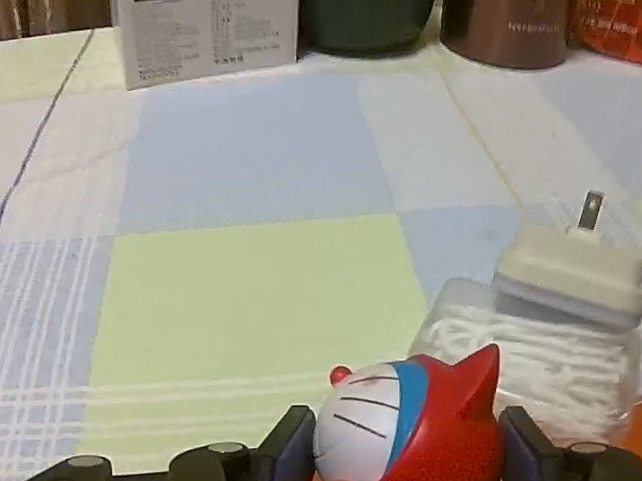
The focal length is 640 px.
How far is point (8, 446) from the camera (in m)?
0.201
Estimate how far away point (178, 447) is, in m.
0.215
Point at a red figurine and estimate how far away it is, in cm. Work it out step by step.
Location: (409, 429)
Edge pixels: (318, 471), (501, 468)
Size in the image = √((501 − 318)² + (471 − 468)²) = 183 px
Physical size ≈ 3.8 cm
Distance from the camera = focal length × physical size ÷ size in the image = 640 × 3.8 ÷ 183 = 13.3 cm
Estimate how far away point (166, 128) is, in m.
0.375
